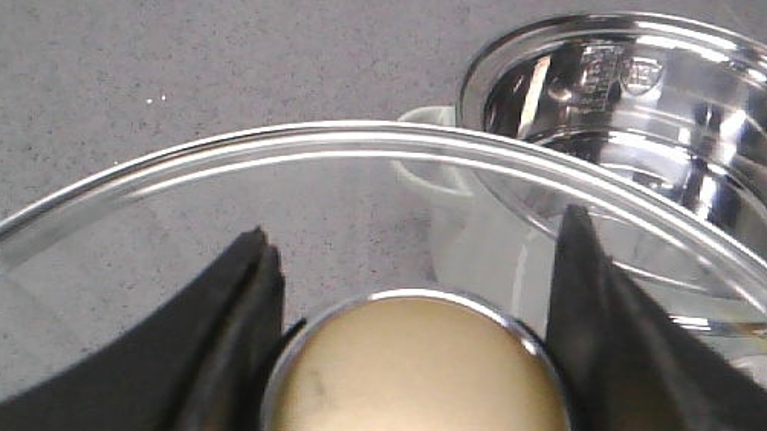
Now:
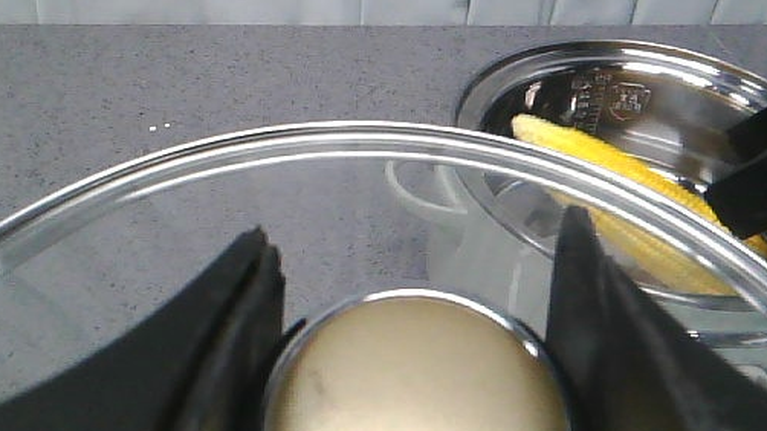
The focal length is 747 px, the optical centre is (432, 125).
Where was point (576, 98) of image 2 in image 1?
[586, 73]
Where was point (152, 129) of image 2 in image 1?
[148, 101]
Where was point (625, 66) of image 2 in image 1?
[639, 39]
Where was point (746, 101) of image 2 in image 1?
[764, 78]
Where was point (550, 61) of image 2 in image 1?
[560, 34]
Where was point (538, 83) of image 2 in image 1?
[547, 56]
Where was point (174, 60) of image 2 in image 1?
[171, 29]
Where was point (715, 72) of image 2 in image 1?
[732, 47]
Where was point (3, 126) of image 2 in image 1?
out of view
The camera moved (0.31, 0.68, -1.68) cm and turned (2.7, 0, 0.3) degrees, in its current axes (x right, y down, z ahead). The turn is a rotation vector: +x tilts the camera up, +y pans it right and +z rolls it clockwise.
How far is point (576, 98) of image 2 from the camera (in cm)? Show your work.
Same point in image 1: (586, 73)
Lens distortion: small
Without the rotation = (586, 73) rotated by (-2.7, 0, -0.3) degrees = (585, 107)
Disparity in x = 585 - 576 = 9 px, too small to triangulate
Depth ~ 51.3 cm
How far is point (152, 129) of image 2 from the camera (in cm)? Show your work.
Same point in image 1: (148, 101)
Lens distortion: small
Without the rotation = (148, 101) rotated by (-2.7, 0, -0.3) degrees = (148, 138)
Disparity in y = 138 - 129 = 9 px, too small to triangulate
Depth ~ 62.7 cm
